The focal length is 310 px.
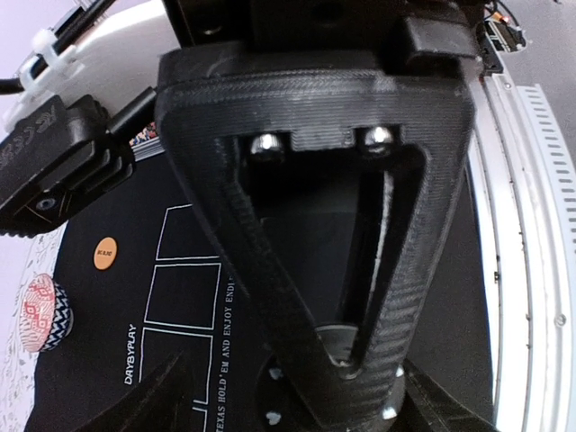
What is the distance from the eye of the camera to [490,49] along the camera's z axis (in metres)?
0.31

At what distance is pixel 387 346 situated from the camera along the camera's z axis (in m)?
0.06

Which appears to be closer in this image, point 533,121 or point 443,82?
point 443,82

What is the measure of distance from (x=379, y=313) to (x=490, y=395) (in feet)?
0.73

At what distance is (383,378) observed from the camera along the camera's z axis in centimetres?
6.3

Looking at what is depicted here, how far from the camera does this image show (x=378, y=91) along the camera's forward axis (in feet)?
0.16

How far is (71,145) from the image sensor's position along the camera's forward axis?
63mm

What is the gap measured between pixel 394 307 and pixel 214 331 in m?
0.26

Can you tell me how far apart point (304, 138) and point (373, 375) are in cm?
5.5

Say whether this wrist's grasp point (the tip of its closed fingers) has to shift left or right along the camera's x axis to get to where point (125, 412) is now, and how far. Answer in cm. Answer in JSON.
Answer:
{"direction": "left", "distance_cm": 3.8}

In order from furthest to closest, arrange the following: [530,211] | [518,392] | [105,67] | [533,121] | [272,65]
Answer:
[533,121] > [530,211] > [518,392] > [105,67] > [272,65]

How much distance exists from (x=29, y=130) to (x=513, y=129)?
1.274 ft

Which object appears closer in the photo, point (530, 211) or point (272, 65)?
point (272, 65)

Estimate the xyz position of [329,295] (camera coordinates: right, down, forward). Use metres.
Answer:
(0.039, 0.074, 0.264)

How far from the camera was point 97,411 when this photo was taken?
27.7 cm

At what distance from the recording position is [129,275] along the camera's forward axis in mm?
353

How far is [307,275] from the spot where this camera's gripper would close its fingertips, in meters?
0.19

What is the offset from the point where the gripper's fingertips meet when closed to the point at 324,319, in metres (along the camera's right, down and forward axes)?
(0.033, 0.042, 0.161)

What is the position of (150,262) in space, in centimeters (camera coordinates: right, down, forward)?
(-16.6, 6.2, 35.0)

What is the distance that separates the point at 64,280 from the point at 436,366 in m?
0.51

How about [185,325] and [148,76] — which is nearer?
[148,76]

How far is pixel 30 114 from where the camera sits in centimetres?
6.3

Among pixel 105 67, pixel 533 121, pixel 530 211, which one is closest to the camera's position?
pixel 105 67

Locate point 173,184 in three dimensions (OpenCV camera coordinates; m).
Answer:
(-0.152, -0.037, 0.396)

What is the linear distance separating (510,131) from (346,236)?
0.22 metres

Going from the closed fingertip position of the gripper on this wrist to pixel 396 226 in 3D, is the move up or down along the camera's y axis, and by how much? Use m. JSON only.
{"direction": "up", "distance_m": 0.049}

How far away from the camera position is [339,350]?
7.1 cm
